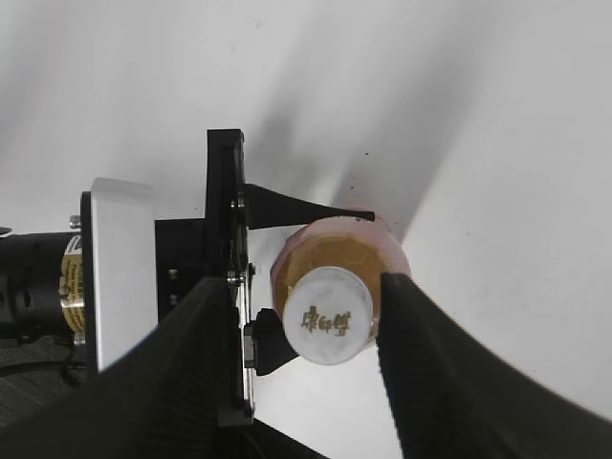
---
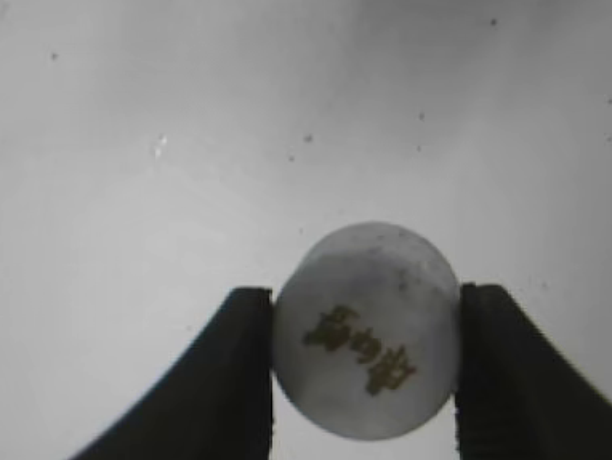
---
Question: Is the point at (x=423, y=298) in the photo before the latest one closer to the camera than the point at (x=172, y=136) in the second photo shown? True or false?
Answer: True.

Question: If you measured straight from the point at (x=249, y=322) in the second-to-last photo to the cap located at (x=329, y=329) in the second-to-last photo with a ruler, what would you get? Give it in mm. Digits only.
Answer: 114

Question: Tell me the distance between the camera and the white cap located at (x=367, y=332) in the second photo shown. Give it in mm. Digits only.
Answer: 107

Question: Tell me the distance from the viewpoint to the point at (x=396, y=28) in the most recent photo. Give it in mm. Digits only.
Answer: 161

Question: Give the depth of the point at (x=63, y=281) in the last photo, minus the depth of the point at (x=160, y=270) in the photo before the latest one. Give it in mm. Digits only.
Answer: -28

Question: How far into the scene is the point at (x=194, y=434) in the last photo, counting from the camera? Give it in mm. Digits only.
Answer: 82

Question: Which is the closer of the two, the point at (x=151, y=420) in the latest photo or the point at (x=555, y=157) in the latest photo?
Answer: point at (x=151, y=420) in the latest photo

